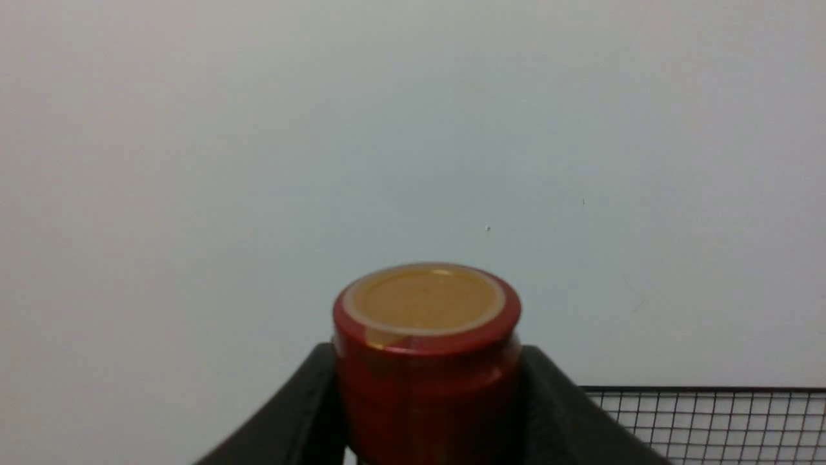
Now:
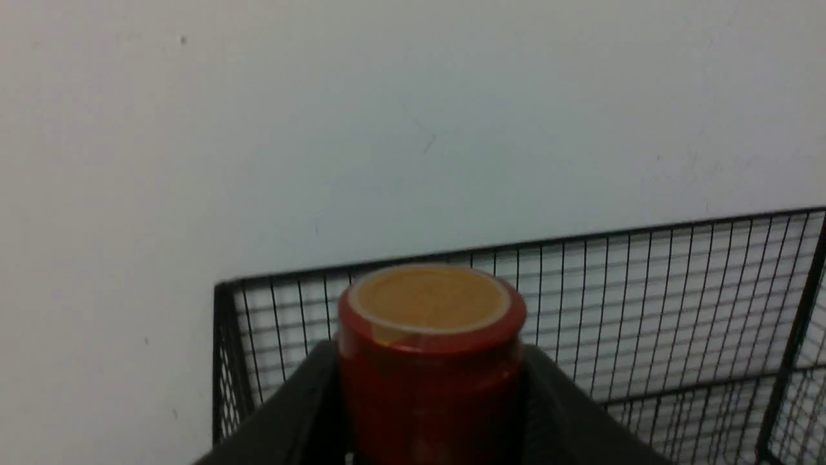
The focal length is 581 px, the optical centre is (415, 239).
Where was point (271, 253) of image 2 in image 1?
hidden
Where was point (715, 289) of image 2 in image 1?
[814, 448]
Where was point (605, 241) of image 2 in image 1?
[717, 399]
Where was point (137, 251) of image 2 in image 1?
hidden
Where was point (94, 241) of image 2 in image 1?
hidden
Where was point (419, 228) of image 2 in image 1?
hidden
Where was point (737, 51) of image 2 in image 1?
out of view
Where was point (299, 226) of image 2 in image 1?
hidden
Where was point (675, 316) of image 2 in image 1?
out of view
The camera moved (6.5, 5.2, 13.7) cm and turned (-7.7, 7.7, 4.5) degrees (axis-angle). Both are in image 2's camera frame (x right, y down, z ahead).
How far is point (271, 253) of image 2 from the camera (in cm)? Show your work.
Same point in image 1: hidden, so can't triangulate
Depth ≈ 43.1 cm
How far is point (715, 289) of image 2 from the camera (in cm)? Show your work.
Same point in image 1: (814, 448)
Lens distortion: small
With the camera's turn undone = (814, 448) rotated by (7.7, -7.7, -4.5) degrees = (708, 326)
Disparity in y = 326 − 289 = 37 px
Pixels from centre = 326 − 239 = 87 px
Depth = (focal length × move down − pixels from centre × move ahead) ÷ disparity = (581 × 5.2 − 87 × 13.7) ÷ 37 = (3021.2 − 1191.9) ÷ 37 = 1829.3 ÷ 37 = 49.4 cm
